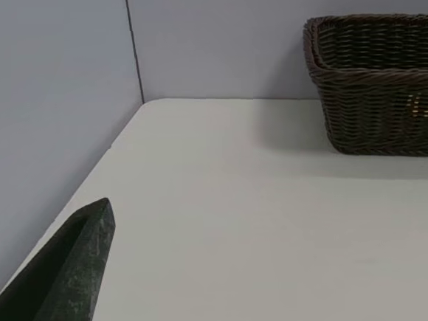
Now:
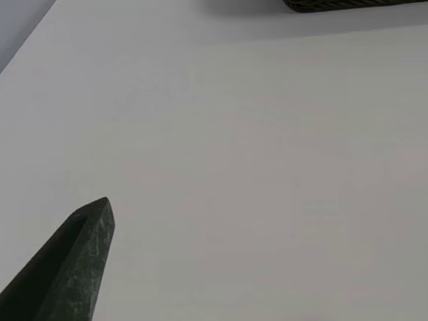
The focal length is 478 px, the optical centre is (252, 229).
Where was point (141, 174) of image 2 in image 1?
[199, 289]
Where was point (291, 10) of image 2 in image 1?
[336, 151]
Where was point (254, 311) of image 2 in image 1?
out of view
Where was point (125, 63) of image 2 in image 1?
[191, 181]
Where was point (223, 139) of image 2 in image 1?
[269, 266]
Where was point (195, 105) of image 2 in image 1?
[248, 231]
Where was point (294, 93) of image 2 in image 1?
[332, 231]
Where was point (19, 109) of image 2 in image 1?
hidden
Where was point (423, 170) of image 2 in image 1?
out of view
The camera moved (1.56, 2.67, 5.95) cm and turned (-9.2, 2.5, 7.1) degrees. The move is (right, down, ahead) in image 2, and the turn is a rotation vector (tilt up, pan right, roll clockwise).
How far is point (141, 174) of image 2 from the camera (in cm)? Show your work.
Same point in image 1: (199, 289)
Lens distortion: small
With the camera's turn undone = (199, 289) rotated by (9.2, -2.5, -7.1) degrees = (181, 220)
Shift in y = 220 - 174 = 46 px
Pixels from centre = 220 - 229 = -9 px
Depth = (focal length * move down - pixels from centre * move ahead) / shift = (478 * 2.67 - (-9) * 5.95) / 46 = (1276.26 - (-53.55)) / 46 = 1329.81 / 46 = 28.9 cm
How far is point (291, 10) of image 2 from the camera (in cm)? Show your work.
Same point in image 1: (336, 151)
Lens distortion: small
With the camera's turn undone = (336, 151) rotated by (9.2, -2.5, -7.1) degrees = (302, 61)
Shift in y = 61 - 10 = 51 px
Pixels from centre = 61 - 229 = -168 px
Depth = (focal length * move down - pixels from centre * move ahead) / shift = (478 * 2.67 - (-168) * 5.95) / 51 = (1276.26 - (-999.6)) / 51 = 2275.86 / 51 = 44.6 cm
